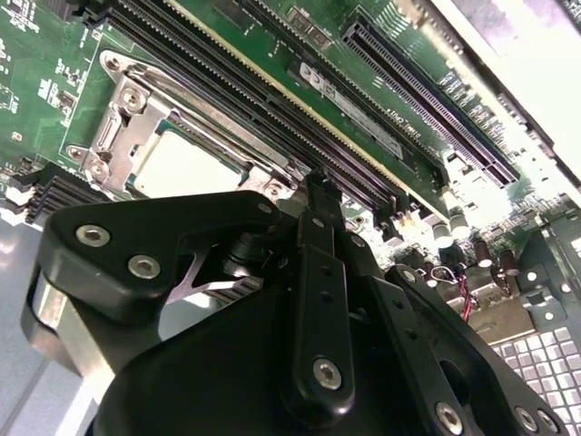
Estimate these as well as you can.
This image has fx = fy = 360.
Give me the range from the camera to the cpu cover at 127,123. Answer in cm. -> 15.0 centimetres
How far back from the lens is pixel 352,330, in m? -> 0.087 metres
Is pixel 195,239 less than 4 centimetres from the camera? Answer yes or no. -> No
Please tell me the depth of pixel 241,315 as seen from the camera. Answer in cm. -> 7.6 centimetres
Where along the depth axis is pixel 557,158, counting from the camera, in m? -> 0.067 metres
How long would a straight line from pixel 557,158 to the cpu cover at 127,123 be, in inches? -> 5.8 inches
